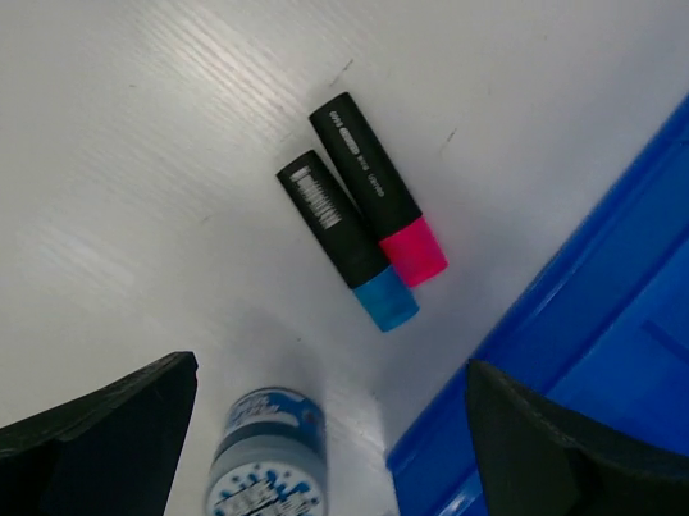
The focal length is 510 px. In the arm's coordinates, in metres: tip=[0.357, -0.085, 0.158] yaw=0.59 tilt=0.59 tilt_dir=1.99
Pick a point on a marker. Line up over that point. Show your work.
Marker: pixel (314, 191)
Where the gripper would land: (309, 267)
Error right in the image ≈ 0.002 m
Error up in the image ≈ 0.043 m
Image right, in the arm's axes = (cos(yaw), sin(yaw)) = (cos(0.59), sin(0.59)) = (0.831, 0.556)
Image up, in the arm's axes = (-sin(yaw), cos(yaw)) = (-0.556, 0.831)
Move = error right * image right + error up * image up = 0.002 * (0.831, 0.556) + 0.043 * (-0.556, 0.831) = (-0.022, 0.037) m
New position = tip + move = (0.357, -0.085) + (-0.022, 0.037) = (0.335, -0.048) m
Distance to move = sqrt((-0.022)^2 + 0.037^2) = 0.043 m
Lined up before the move (within 0.02 m)? 0.043 >= 0.02, so no
